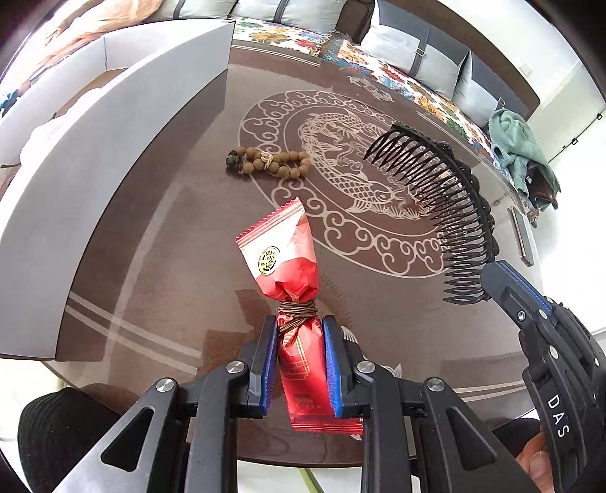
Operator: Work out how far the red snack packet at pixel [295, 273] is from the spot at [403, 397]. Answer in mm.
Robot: They're about 68 mm apart.
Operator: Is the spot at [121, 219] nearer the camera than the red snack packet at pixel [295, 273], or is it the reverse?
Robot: The closer one is the red snack packet at pixel [295, 273].
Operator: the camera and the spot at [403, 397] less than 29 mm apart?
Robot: no
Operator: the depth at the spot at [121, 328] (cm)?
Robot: About 14.3 cm from the camera.
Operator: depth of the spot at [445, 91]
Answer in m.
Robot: 0.793 m or so.
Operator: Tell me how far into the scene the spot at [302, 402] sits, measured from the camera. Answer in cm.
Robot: About 9.8 cm.
